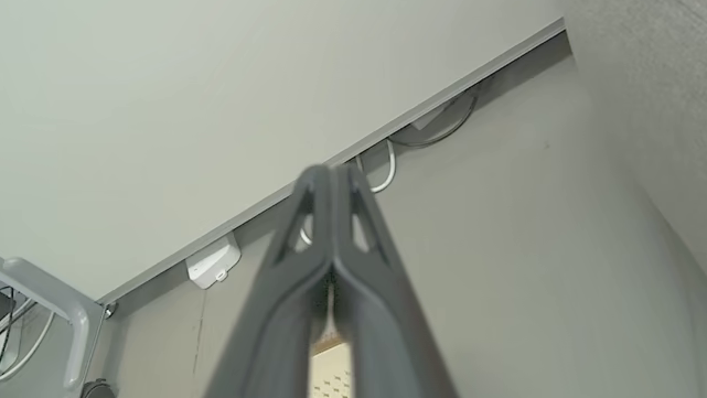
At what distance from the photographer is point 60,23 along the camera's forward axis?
2.028 ft

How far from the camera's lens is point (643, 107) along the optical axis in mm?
327

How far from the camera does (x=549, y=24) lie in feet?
2.354

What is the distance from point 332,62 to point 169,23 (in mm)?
212

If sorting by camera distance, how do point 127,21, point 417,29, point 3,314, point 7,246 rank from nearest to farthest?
point 127,21 < point 417,29 < point 7,246 < point 3,314

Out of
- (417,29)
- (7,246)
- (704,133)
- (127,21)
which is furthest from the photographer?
(7,246)

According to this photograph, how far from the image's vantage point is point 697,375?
0.472 m

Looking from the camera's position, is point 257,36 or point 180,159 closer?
point 257,36

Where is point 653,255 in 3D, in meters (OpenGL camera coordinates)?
(0.300, -0.056, -0.552)

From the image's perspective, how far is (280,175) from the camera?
82.2 cm

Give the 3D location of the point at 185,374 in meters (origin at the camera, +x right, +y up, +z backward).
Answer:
(-0.257, -0.266, -0.832)

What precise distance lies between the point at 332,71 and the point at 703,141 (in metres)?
0.511

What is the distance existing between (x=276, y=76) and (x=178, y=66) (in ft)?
0.417

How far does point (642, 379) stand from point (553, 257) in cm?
15.5

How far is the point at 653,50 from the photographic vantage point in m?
0.296

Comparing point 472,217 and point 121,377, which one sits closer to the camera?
point 472,217

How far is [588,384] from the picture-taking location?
51.7cm

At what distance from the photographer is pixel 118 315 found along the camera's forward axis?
1039 millimetres

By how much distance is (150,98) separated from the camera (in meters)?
0.703

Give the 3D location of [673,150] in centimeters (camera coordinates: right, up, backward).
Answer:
(18.2, 2.8, -31.0)

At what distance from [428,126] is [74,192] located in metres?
0.550

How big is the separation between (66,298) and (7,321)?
463 mm

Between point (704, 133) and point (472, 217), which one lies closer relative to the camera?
point (704, 133)
